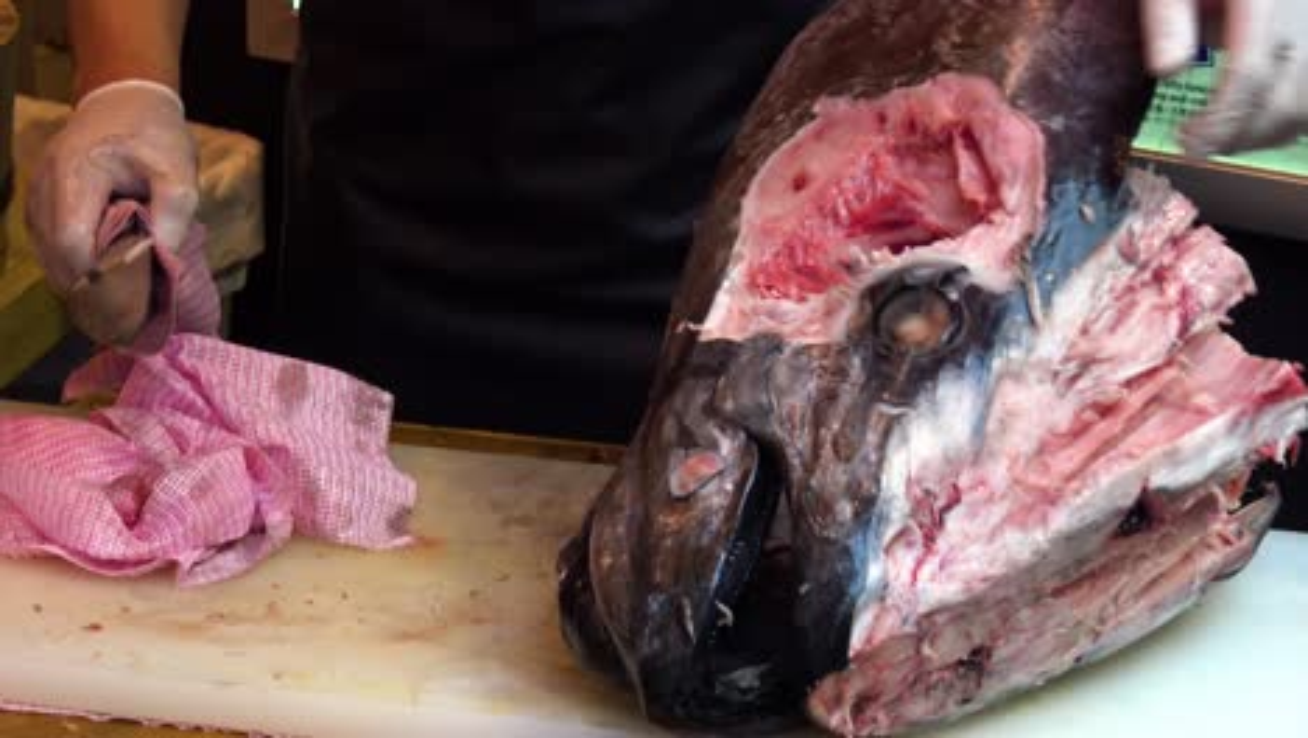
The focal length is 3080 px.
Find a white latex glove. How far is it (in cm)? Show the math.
Location: (110, 169)
Opposite edges: (40, 261), (177, 96)
Apparent span = sqrt((177 - 40)^2 + (261 - 96)^2) = 214 px
True span ≈ 11.5 cm
Depth = focal length * true span / apparent span = 3080 * 11.5 / 214 = 165.5 cm
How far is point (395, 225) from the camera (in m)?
1.82
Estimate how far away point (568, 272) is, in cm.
179.2
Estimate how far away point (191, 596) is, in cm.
151.5
